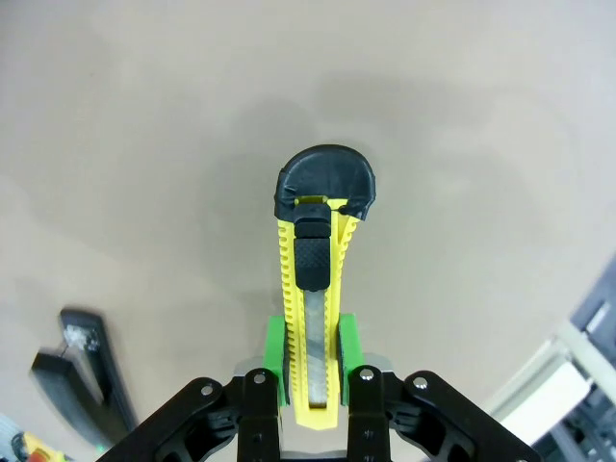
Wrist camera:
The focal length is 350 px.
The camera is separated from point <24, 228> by 16.0 cm.
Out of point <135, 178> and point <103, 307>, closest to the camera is point <135, 178>.
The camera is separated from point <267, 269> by 17.4 cm.
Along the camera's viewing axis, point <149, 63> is 13.1 cm out.
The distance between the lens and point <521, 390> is 57.3 cm.
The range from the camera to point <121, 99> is 13.7 cm.
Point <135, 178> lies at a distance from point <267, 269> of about 8.0 cm.
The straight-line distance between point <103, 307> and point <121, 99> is 12.1 cm.
